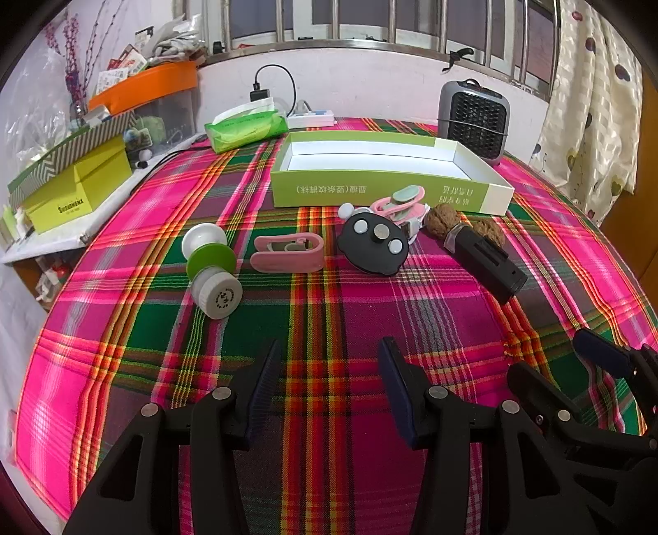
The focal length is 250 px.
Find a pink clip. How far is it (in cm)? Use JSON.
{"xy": [288, 253], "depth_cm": 15.3}
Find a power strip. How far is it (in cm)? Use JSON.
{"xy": [311, 117], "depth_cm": 43.6}
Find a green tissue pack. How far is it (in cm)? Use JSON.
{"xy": [247, 128], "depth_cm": 35.8}
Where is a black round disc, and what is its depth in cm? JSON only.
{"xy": [373, 243], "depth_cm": 15.9}
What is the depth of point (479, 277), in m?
0.154
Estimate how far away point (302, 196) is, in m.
0.209
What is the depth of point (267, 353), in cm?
10.0
